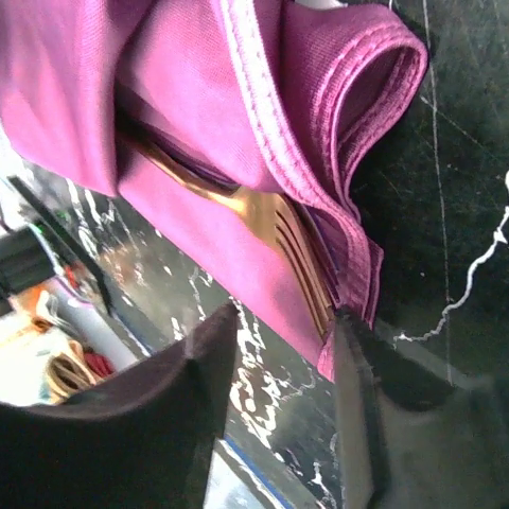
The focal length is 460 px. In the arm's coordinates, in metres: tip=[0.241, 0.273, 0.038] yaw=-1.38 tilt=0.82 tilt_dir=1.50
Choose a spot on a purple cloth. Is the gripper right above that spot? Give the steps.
Purple cloth: at (269, 84)
Going straight down, the gripper lands at: (293, 305)
Offset right in the image: about 0.008 m (measured in the arm's xy plane; from this camera angle, the point appears left of the landing spot)
Offset up in the image: about 0.077 m
Image right, in the arm's axes = (cos(yaw), sin(yaw)) = (cos(-1.38), sin(-1.38)) = (0.190, -0.982)
Image up, in the arm's axes = (-sin(yaw), cos(yaw)) = (0.982, 0.190)
Move = offset right * image right + offset up * image up = 0.008 * (0.190, -0.982) + 0.077 * (0.982, 0.190) = (0.077, 0.007) m
Target = tip + move = (0.241, 0.273) + (0.077, 0.007) = (0.318, 0.280) m
Length of the move = sqrt(0.077^2 + 0.007^2) = 0.077 m
Lined up (within 0.02 m)? 0.077 >= 0.02, so no
